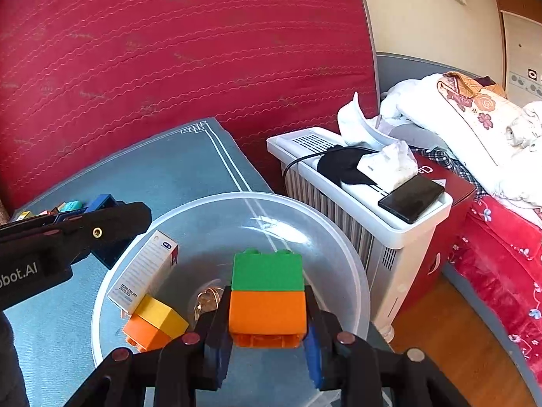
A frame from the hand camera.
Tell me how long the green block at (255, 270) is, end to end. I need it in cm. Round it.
3 centimetres
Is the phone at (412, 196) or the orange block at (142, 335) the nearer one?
the orange block
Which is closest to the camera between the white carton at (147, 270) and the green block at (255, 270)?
the green block
